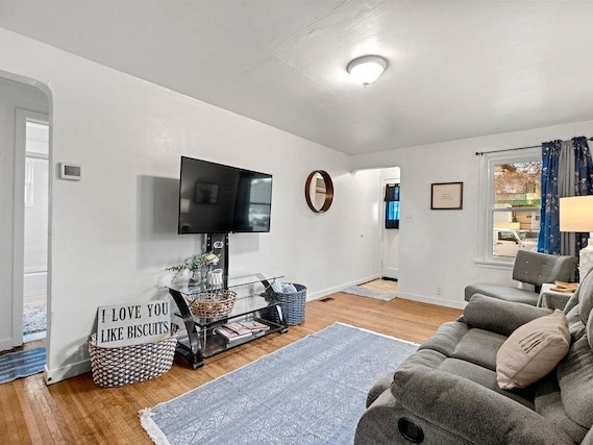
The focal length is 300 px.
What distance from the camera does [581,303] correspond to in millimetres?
1468

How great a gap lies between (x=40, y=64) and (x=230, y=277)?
2256 millimetres

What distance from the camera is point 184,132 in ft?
9.22

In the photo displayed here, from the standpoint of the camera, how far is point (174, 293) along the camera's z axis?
8.38 feet

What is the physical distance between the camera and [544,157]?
354 centimetres

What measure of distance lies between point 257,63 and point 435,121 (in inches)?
87.7

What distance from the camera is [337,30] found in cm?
181

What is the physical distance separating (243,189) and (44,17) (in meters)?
1.82

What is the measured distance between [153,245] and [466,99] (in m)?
3.15

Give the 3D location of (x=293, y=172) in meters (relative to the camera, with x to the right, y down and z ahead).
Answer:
(-0.05, -0.68, 4.03)

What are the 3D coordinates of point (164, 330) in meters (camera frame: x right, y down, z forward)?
(-1.07, 0.88, 2.38)

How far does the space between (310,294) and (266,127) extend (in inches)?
94.3

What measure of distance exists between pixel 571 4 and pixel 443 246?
10.5 ft

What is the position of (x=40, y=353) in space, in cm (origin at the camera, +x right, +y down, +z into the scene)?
(-220, 113, 250)

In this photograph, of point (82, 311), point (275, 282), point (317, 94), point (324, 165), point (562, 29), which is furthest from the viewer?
point (324, 165)

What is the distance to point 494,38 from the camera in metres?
1.86

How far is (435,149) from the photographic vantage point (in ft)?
14.4

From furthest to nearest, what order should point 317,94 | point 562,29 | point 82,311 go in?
point 317,94 > point 82,311 > point 562,29

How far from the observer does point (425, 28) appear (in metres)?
1.78

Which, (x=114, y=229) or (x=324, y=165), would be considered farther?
(x=324, y=165)

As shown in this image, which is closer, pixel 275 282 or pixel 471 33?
pixel 471 33

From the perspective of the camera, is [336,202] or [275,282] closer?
[275,282]

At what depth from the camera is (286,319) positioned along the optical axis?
3317 mm
